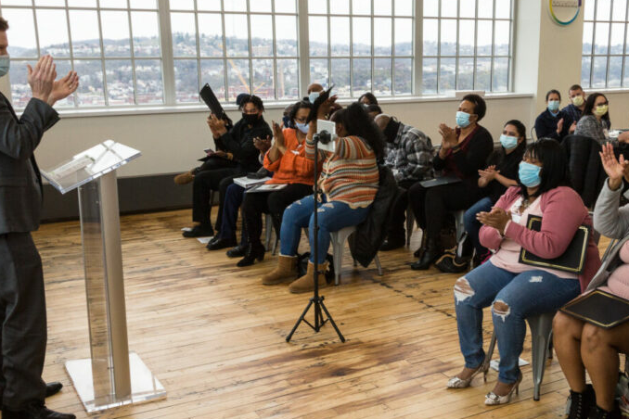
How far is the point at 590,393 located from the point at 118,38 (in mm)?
6348

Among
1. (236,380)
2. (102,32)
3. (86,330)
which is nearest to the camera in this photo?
(236,380)

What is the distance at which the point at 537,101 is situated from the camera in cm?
1008

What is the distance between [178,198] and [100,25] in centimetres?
192

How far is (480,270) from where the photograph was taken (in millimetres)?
3440

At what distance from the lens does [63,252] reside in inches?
250

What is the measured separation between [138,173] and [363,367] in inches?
186

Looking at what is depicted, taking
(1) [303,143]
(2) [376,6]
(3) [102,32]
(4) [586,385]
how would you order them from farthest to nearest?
(2) [376,6] > (3) [102,32] > (1) [303,143] > (4) [586,385]

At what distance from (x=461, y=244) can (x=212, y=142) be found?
144 inches

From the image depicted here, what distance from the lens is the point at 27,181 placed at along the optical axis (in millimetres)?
3098

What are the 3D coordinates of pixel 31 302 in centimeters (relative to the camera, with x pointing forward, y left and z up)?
(315, 118, -39)

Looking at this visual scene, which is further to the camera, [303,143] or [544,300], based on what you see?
[303,143]

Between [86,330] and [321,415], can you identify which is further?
[86,330]

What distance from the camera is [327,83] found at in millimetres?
8934

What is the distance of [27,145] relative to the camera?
293cm

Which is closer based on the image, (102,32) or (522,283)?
(522,283)

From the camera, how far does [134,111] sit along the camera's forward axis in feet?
25.4

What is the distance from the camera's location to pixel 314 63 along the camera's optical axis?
890cm

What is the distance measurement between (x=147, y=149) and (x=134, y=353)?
4.12m

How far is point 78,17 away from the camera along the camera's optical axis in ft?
25.1

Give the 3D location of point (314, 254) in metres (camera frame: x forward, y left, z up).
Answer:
(4.65, -0.01, -0.29)

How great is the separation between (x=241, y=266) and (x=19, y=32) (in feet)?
11.5

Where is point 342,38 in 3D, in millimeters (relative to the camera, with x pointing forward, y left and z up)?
(9057, -359, 2101)
